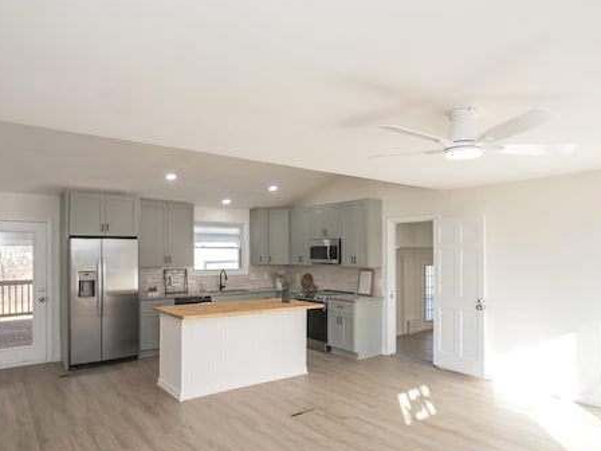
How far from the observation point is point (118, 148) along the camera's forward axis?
5.09m

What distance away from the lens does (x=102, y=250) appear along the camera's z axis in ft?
19.2

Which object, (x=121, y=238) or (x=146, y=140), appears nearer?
(x=146, y=140)

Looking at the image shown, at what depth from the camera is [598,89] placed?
2.22m

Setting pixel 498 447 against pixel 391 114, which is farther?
pixel 498 447

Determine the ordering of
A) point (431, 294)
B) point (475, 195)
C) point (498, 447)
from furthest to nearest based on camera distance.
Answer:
point (431, 294) → point (475, 195) → point (498, 447)

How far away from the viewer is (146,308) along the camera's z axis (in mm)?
6297

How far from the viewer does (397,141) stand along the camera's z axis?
3.25 meters

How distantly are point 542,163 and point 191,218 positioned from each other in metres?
5.09

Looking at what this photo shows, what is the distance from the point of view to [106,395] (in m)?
4.61

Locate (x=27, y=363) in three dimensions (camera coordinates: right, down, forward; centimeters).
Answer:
(-372, 188, 592)

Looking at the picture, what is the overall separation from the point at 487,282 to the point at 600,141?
233cm

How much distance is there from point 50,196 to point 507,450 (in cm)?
623

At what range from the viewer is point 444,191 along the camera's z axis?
18.5ft

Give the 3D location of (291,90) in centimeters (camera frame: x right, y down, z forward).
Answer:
(-4, -71, 229)

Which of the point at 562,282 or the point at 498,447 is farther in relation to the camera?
the point at 562,282

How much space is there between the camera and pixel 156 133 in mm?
3119

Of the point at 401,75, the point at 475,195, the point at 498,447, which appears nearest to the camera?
the point at 401,75

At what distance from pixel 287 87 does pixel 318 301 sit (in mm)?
4798

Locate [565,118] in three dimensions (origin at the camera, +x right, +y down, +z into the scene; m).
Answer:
(1.70, -0.68, 2.71)

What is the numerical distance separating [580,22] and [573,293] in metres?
3.62

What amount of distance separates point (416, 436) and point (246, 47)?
10.6 ft

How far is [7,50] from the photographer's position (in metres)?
1.87
